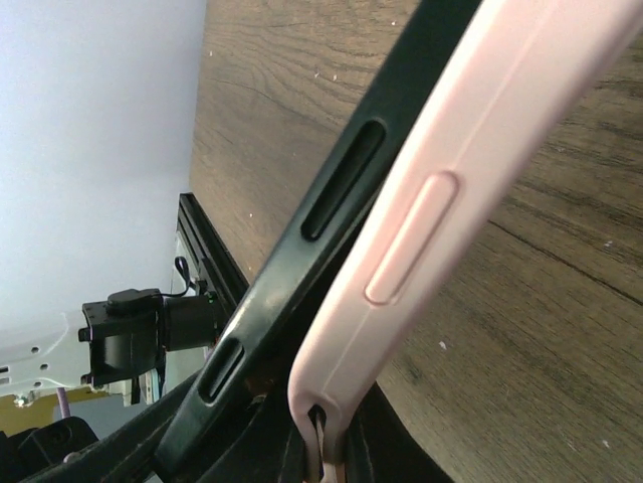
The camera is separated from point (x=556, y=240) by 14 cm.
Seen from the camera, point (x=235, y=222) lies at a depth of 44 cm.
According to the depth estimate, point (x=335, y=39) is 26 cm from the camera.
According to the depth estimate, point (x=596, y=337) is 13 cm from the camera.
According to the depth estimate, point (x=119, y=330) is 39 cm from the camera.
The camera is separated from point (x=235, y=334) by 6 cm.
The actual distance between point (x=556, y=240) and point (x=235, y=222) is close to 35 cm.
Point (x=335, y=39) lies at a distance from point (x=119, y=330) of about 33 cm.
